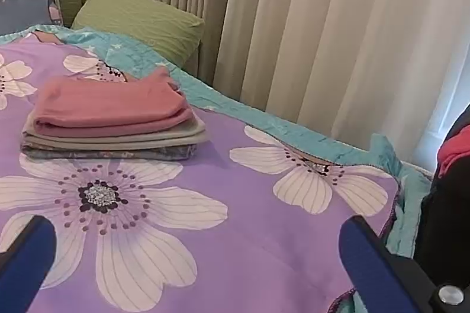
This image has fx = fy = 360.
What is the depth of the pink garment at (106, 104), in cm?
46.0
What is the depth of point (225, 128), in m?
0.566
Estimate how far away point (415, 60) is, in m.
0.720
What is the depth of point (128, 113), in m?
0.438
